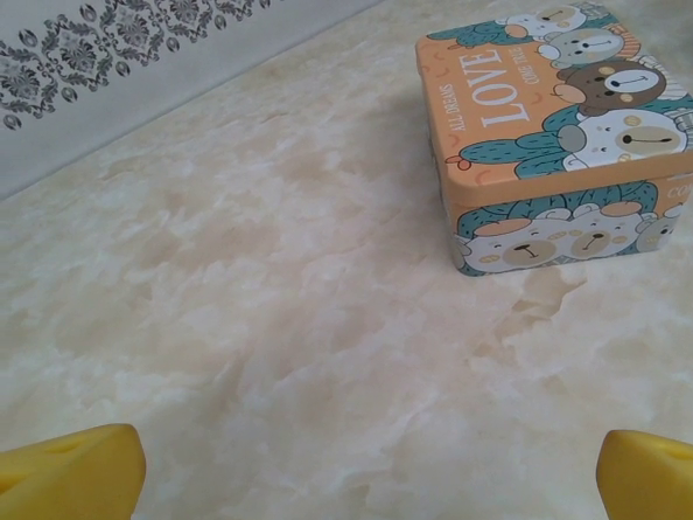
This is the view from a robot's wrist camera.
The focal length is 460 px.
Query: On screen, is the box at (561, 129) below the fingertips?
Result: no
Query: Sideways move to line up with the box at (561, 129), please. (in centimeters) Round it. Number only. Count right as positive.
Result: 10
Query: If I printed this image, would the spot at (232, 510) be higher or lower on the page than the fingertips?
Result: lower
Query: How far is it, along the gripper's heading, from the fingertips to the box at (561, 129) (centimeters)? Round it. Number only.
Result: 18
